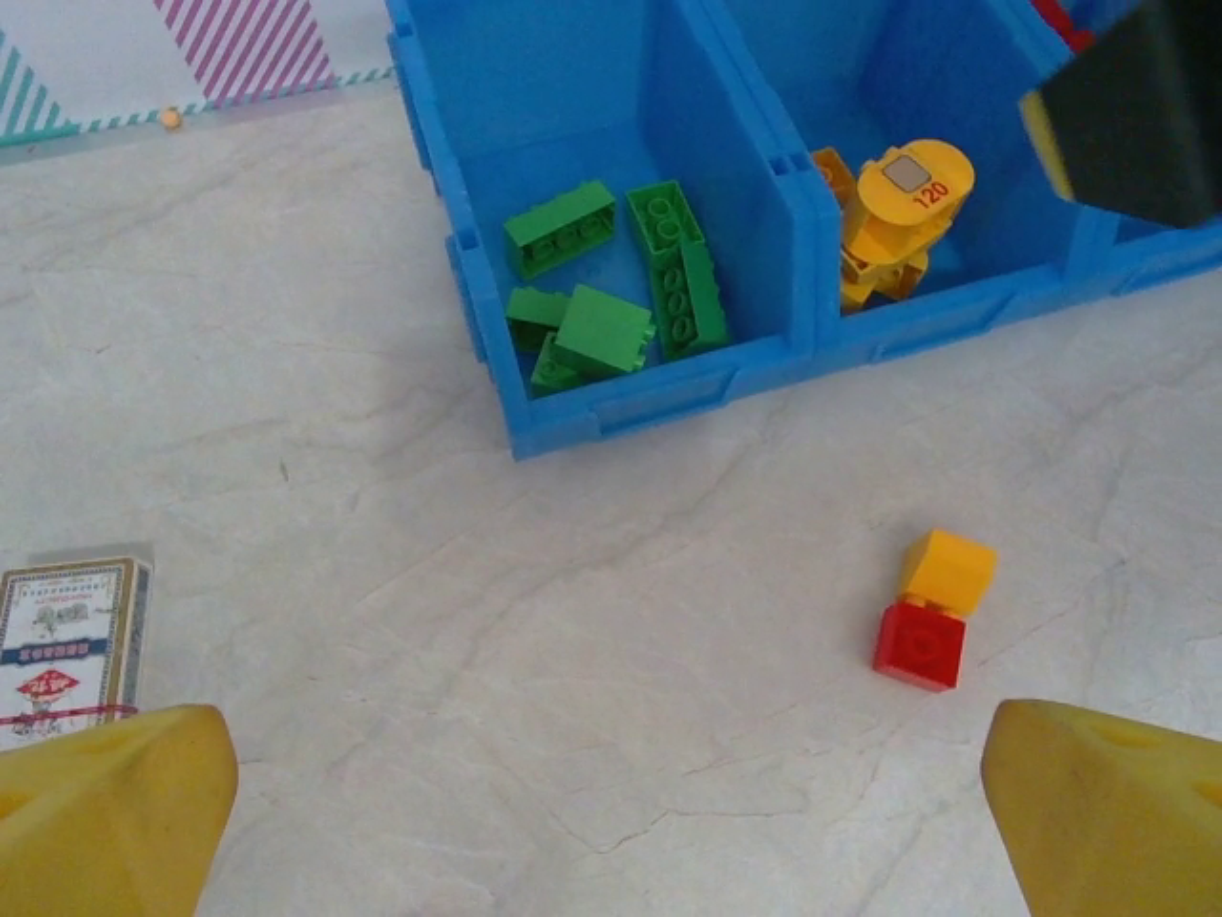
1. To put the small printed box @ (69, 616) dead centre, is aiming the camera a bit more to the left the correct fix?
Yes
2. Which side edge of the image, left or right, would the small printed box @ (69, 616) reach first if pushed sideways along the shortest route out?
Left
